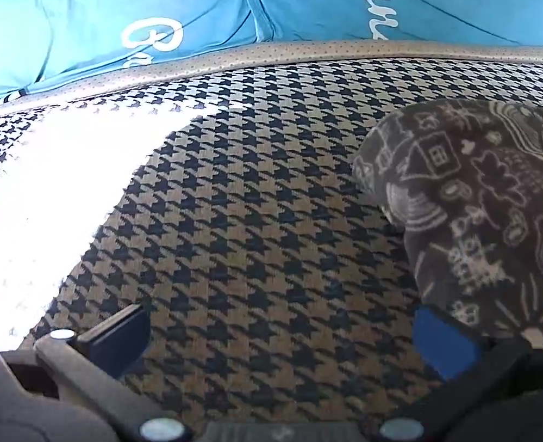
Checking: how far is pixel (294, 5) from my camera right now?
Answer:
43.4 cm
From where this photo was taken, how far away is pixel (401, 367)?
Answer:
20.7 cm
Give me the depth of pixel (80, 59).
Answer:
44.6 cm
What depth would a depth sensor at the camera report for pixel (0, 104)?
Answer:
43.3 cm
